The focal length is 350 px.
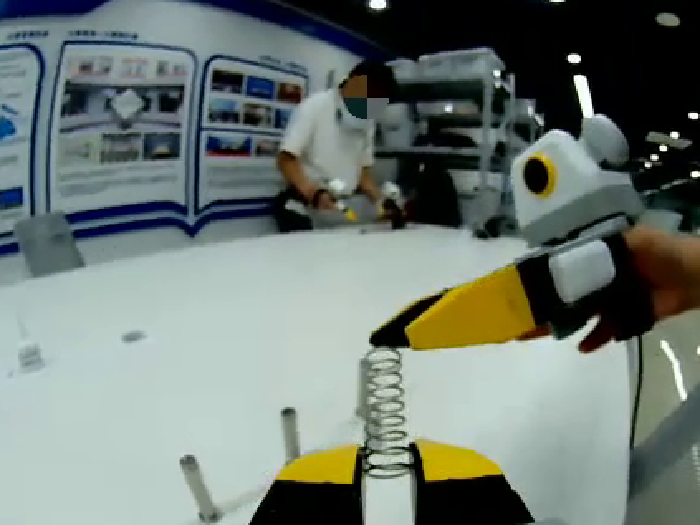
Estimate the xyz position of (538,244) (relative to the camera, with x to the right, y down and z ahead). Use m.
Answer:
(0.121, -0.013, 0.204)

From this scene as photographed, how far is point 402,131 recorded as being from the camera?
105.35 inches

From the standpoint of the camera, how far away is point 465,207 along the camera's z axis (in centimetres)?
240.4

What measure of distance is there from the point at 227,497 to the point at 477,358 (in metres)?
0.35

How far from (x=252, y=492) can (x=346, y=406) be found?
13.9 centimetres

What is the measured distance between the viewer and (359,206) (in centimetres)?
183.5

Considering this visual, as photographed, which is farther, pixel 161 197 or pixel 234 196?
pixel 234 196

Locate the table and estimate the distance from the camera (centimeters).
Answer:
[320,280], 76.3 centimeters

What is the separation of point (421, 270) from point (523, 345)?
0.44 m

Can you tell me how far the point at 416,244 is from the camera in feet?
4.19

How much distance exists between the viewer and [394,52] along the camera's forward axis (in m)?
3.44

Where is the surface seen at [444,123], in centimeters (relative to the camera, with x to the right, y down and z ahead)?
(107.2, -163.6, 377.1)

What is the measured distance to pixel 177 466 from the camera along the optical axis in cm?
22.7

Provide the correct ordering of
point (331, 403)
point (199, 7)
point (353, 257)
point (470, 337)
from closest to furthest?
point (470, 337) → point (331, 403) → point (353, 257) → point (199, 7)

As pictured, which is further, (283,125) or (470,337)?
(283,125)

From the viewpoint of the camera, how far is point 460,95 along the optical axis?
8.173ft

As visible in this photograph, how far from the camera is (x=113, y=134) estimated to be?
1.64 m

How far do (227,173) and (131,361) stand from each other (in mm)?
2198
